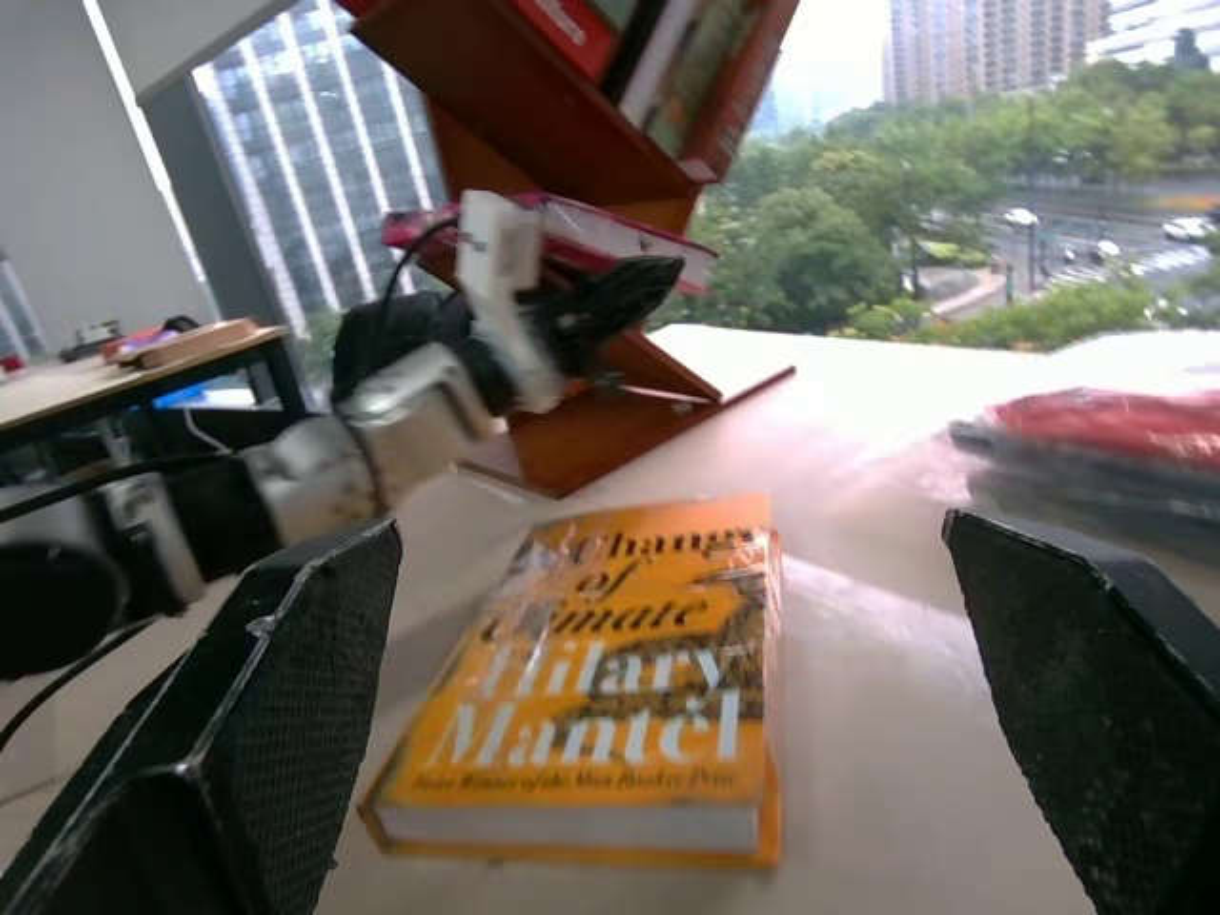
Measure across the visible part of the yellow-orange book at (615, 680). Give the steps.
True span ≈ 13.5 cm
Edges: (437, 680), (776, 680)
Apparent span = 776 - 437 = 339 px
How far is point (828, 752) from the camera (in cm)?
25.4
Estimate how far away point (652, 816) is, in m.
0.23
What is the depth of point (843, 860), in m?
0.22
